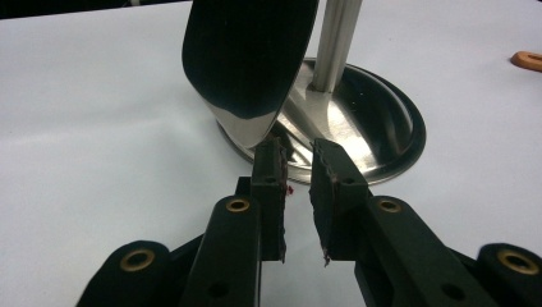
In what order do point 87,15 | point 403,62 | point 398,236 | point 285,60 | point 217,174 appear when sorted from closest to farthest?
1. point 398,236
2. point 285,60
3. point 217,174
4. point 403,62
5. point 87,15

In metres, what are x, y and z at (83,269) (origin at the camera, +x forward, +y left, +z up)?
(0.118, 0.080, -0.049)

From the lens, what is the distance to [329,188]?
80 mm

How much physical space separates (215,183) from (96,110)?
10.8 cm

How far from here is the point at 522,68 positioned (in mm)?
274

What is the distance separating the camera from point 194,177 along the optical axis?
156 millimetres

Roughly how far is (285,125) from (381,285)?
123 millimetres

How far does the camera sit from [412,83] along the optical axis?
9.47 inches

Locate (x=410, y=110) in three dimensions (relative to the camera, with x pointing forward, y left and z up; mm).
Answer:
(202, -102, 32)

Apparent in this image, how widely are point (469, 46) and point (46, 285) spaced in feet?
1.328

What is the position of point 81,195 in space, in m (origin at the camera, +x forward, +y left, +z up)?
(0.143, 0.099, -0.021)

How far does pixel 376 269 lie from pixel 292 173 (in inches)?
3.62

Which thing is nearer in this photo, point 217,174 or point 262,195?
point 262,195

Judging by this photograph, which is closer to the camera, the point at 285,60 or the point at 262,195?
the point at 262,195

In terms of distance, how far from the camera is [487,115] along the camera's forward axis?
213mm

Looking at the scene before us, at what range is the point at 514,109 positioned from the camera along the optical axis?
0.222 metres

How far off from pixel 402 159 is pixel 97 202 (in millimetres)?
172

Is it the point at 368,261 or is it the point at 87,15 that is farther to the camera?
the point at 87,15

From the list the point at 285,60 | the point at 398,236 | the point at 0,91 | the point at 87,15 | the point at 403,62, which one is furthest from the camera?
the point at 87,15

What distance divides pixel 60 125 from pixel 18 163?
0.034m

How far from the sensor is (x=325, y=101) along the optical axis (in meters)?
0.190

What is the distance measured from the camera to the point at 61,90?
20.5 centimetres

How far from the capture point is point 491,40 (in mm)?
320
